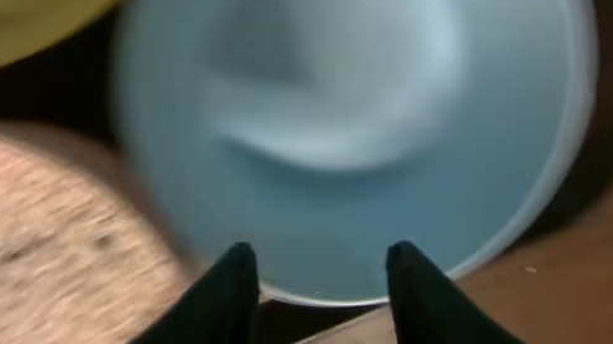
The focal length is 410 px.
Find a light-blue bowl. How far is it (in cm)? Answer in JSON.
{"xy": [356, 54], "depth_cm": 14.2}
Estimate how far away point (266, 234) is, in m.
0.14
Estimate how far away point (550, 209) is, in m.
0.17
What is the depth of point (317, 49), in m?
0.14
